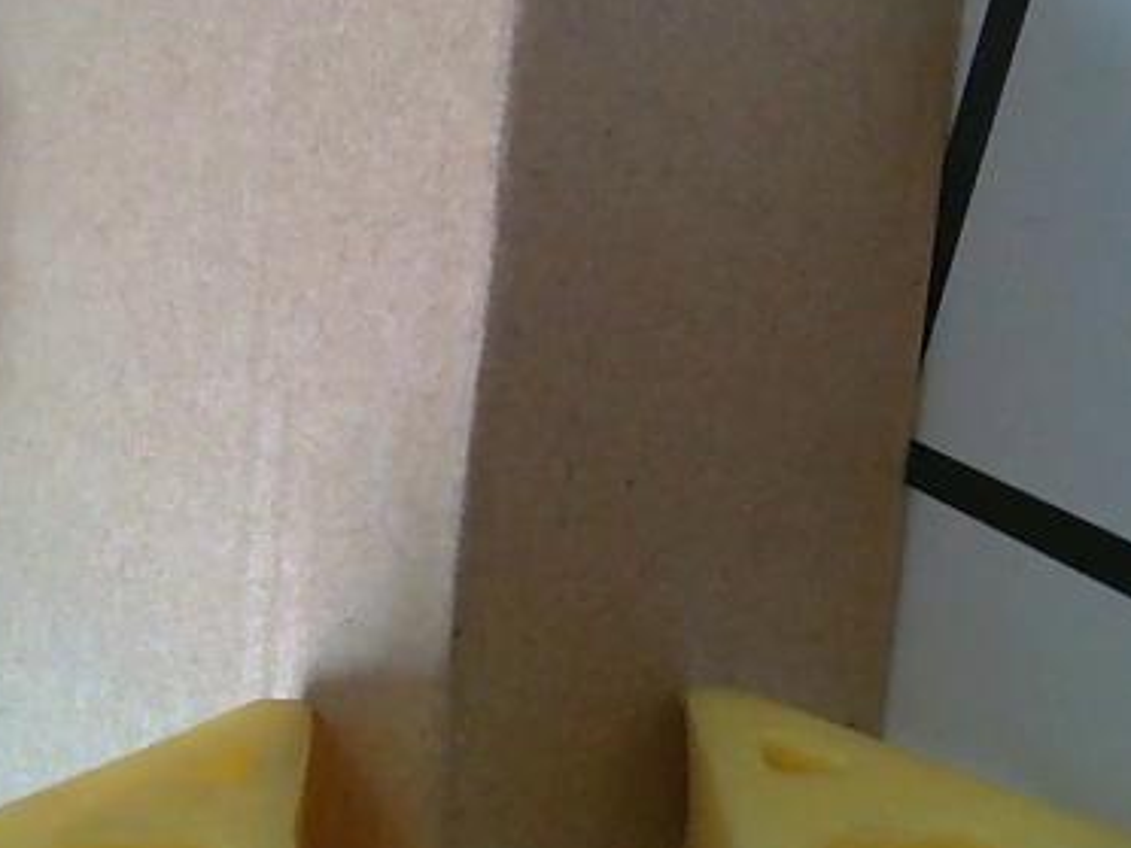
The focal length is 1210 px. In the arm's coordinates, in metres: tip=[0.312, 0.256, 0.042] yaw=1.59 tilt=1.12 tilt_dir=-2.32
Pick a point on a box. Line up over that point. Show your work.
Box: pixel (427, 186)
Where the gripper would land: (822, 728)
Error right in the image ≈ 0.013 m (measured in the arm's xy plane; from this camera angle, the point appears left of the landing spot)
Error up in the image ≈ 0.041 m
Image right, in the arm's axes = (cos(yaw), sin(yaw)) = (cos(1.59), sin(1.59)) = (-0.019, 1.000)
Image up, in the arm's axes = (-sin(yaw), cos(yaw)) = (-1.000, -0.019)
Move = error right * image right + error up * image up = 0.013 * (-0.019, 1.000) + 0.041 * (-1.000, -0.019) = (-0.041, 0.012) m
Goal = tip + move = (0.312, 0.256) + (-0.041, 0.012) = (0.271, 0.268) m
Distance to move = sqrt((-0.041)^2 + 0.012^2) = 0.043 m
Lined up to begin with (within 0.02 m)? 0.043 >= 0.02, so no
